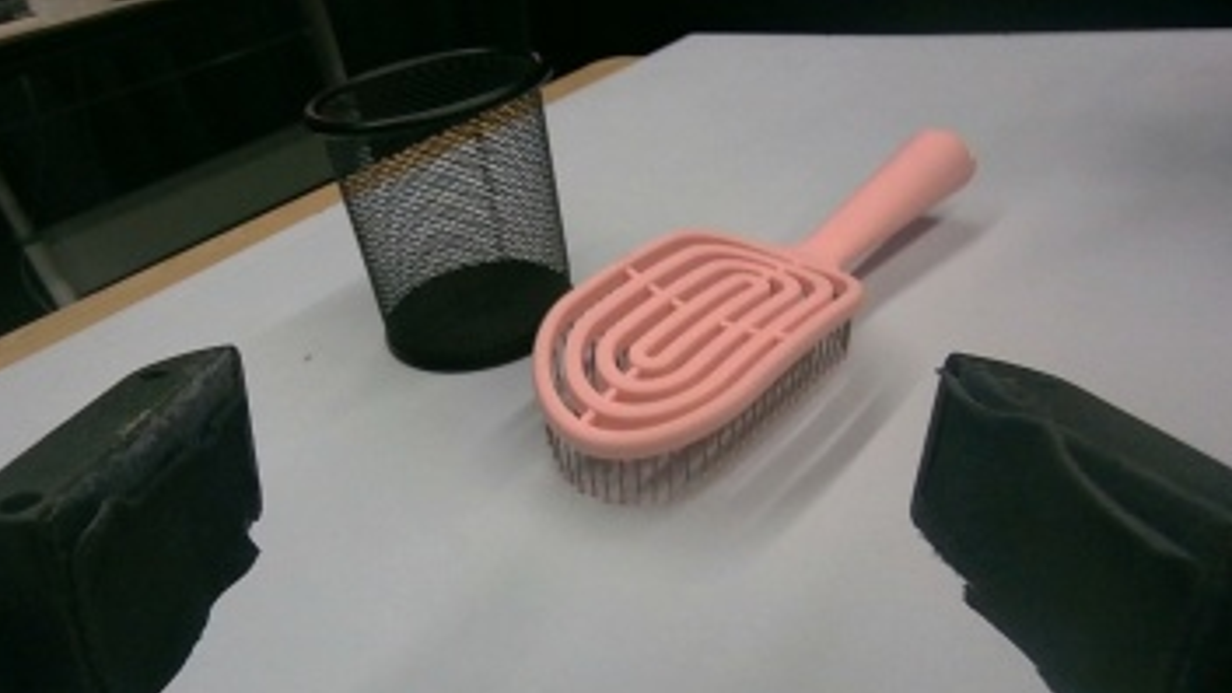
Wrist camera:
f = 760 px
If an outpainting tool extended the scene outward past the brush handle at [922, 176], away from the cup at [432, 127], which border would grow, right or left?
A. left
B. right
B
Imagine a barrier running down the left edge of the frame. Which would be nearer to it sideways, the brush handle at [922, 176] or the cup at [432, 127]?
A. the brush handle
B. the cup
B
